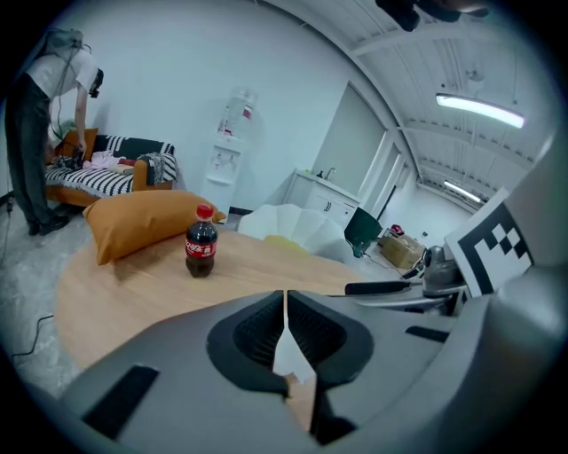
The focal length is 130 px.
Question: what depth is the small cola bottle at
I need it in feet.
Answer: around 0.7 feet

